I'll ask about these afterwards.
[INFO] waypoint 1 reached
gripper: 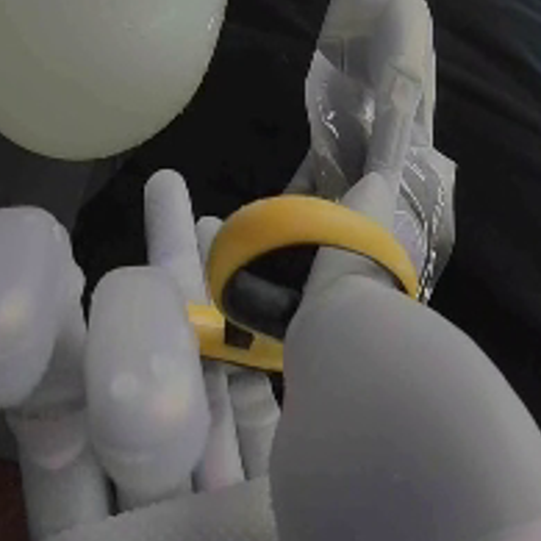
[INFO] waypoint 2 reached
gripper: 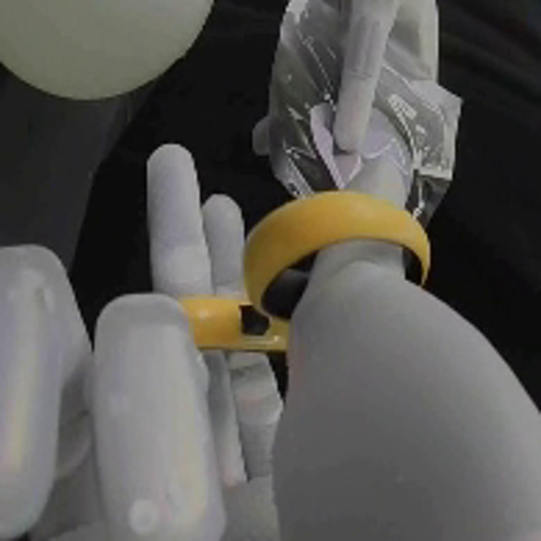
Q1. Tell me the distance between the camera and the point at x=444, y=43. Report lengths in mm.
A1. By my estimate, the point at x=444, y=43 is 932 millimeters from the camera.

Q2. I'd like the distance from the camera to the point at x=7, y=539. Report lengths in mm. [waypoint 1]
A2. The distance between the lens and the point at x=7, y=539 is 179 millimeters.

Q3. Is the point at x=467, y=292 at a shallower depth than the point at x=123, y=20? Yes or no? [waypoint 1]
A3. No.

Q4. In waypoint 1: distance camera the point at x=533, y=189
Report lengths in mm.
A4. The distance from the camera to the point at x=533, y=189 is 917 millimeters.

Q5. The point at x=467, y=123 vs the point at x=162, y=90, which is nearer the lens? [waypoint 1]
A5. Comparing how far the point at x=467, y=123 and the point at x=162, y=90 are from the camera, the nearer is the point at x=162, y=90.

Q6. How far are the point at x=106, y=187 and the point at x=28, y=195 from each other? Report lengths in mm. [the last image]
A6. The vector from the point at x=106, y=187 to the point at x=28, y=195 has a length of 472 millimeters.

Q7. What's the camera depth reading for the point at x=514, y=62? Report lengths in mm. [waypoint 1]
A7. Relative to the camera, the point at x=514, y=62 sits at a depth of 1056 millimeters.

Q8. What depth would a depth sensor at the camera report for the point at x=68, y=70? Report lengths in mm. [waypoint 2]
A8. The z-distance from the camera to the point at x=68, y=70 is 183 millimeters.

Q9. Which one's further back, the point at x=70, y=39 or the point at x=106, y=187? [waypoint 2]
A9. Of the two, the point at x=70, y=39 and the point at x=106, y=187, the farther is the point at x=106, y=187.

